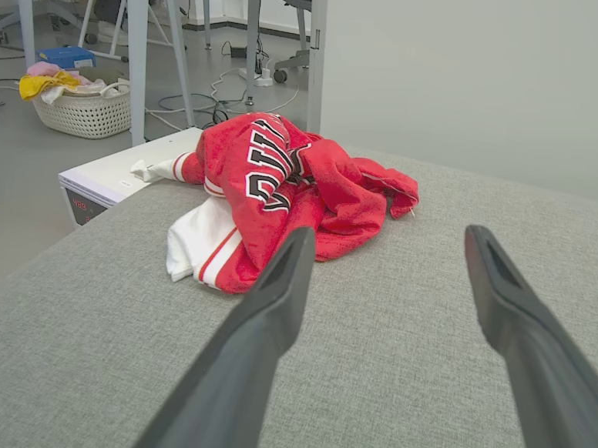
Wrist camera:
By how much does the camera's distance to the surface at (192, 214) exceed its distance to the surface at (369, 395)? Use cm. Roughly is fine.
=> Depth difference is 11 cm.
How much greater is the camera distance to the surface at (589, 3) than to the surface at (235, 332)? Use cm. Roughly is fine.
=> 39 cm behind.
Between the surface at (491, 142) and the surface at (281, 167), which is nearer the lens?
=> It's the surface at (281, 167).
